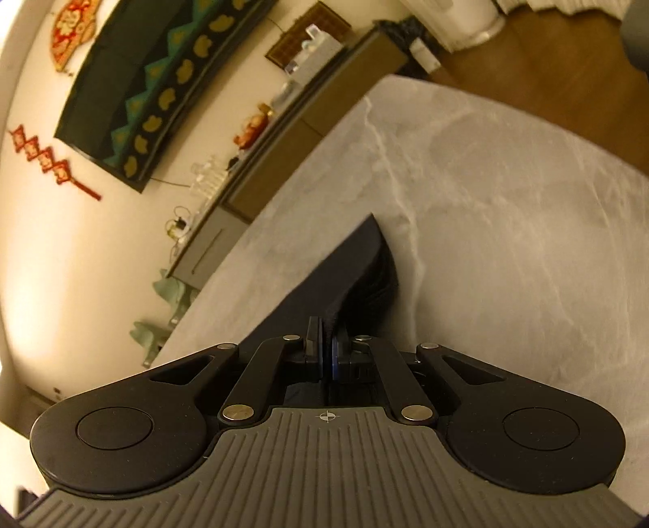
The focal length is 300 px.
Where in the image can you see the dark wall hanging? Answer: <154, 81>
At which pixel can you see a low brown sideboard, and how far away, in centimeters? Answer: <283, 150>, 141 cm
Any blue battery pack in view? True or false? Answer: false
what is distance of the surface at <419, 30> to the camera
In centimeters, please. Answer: approx. 133 cm
